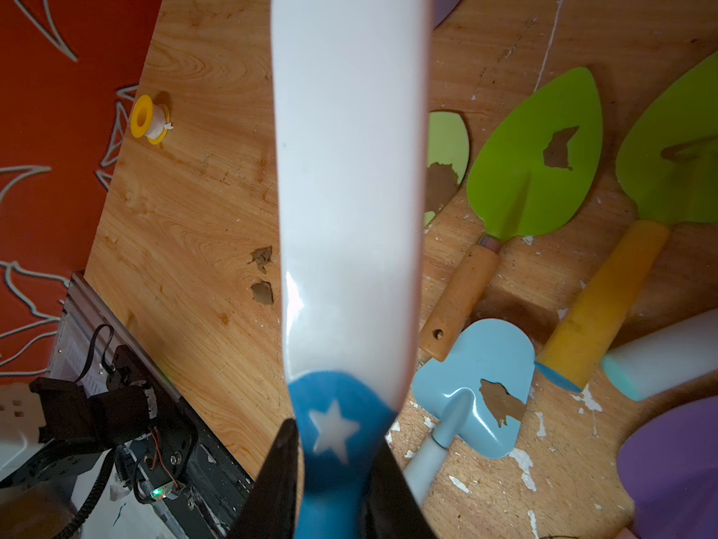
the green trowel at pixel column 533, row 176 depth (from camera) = 226 mm
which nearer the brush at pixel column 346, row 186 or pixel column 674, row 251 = the brush at pixel column 346, row 186
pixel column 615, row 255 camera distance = 195 mm
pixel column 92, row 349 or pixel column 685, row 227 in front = pixel column 685, row 227
